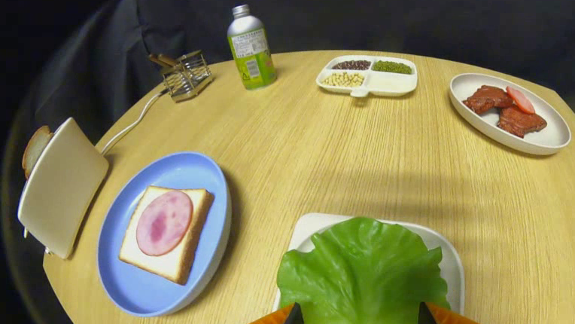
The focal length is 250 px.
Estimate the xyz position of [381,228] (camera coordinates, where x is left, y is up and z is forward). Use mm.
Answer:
(-63, -52, 153)

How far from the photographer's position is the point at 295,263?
15.5cm

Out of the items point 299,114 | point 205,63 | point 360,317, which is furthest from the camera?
point 205,63

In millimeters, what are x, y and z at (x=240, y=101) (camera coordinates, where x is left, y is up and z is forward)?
(89, 125, 429)

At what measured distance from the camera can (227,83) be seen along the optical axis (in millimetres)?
521

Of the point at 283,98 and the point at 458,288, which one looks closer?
the point at 458,288

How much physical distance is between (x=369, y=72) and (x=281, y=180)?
0.254m

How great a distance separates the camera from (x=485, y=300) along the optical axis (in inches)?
4.43

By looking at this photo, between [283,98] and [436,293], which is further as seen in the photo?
[283,98]

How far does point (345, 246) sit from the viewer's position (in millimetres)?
153

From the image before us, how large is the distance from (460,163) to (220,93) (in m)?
0.457

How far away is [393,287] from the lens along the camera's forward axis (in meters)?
0.123

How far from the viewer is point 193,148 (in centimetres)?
36.3

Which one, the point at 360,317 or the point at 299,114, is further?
the point at 299,114

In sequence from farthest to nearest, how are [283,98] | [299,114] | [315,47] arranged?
[315,47], [283,98], [299,114]

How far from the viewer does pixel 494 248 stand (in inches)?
5.48

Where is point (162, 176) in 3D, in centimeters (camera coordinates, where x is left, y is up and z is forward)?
(17.2, -1.2, 30.4)

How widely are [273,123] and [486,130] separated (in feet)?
0.892

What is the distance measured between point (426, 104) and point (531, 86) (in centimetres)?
34.1

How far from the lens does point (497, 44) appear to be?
36.4 cm

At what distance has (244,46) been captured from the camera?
37.0cm

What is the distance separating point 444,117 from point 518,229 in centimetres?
18.6

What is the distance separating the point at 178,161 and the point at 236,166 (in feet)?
0.264
